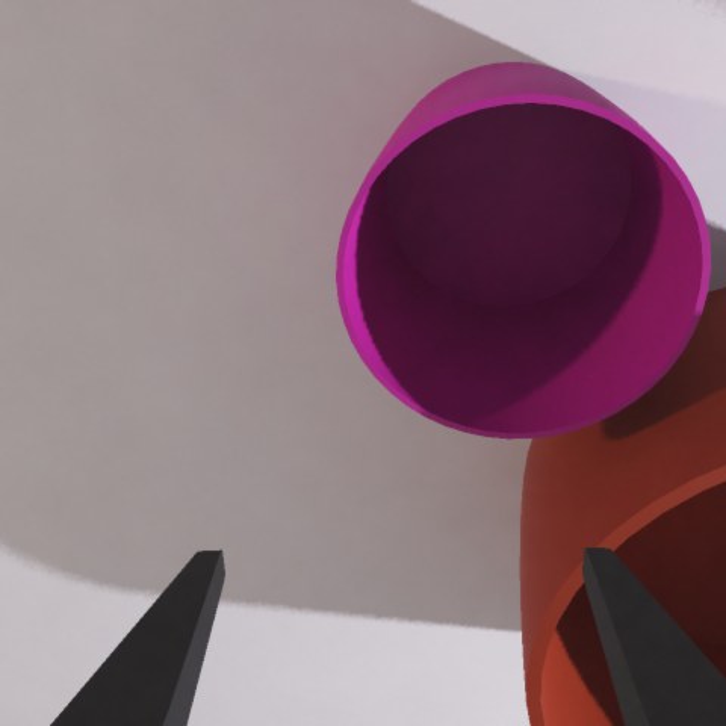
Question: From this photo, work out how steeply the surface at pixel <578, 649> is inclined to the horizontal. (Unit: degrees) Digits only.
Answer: 86

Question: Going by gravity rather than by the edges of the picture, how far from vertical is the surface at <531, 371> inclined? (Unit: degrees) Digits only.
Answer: 3

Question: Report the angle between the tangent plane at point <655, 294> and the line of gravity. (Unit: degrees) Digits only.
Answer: 3

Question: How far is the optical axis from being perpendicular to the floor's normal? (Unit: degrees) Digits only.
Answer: 61

